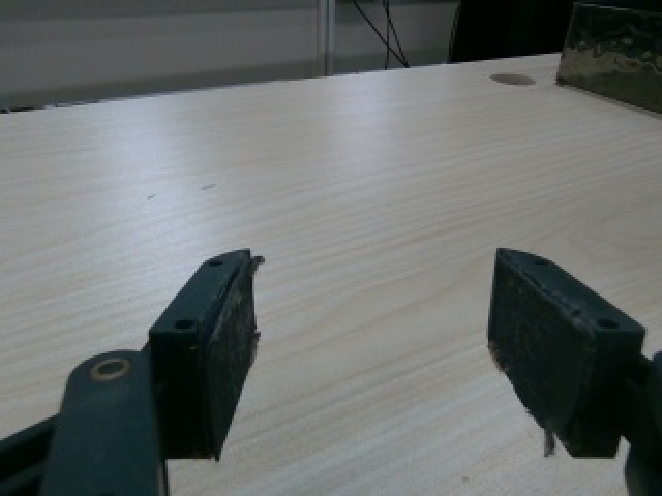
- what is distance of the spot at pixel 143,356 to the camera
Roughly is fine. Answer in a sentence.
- Measured from the camera, the spot at pixel 143,356 is 3 in away.
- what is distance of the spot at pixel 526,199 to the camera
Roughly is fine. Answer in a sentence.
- Measured from the camera, the spot at pixel 526,199 is 11 in away.
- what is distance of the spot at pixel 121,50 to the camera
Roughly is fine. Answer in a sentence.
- Measured from the camera, the spot at pixel 121,50 is 54 in away.
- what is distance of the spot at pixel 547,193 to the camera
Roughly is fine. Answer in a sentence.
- Measured from the camera, the spot at pixel 547,193 is 11 in away.
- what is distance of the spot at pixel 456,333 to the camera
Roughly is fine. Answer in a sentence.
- Measured from the camera, the spot at pixel 456,333 is 7 in away.
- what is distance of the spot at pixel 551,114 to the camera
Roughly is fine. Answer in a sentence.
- Measured from the camera, the spot at pixel 551,114 is 17 in away.
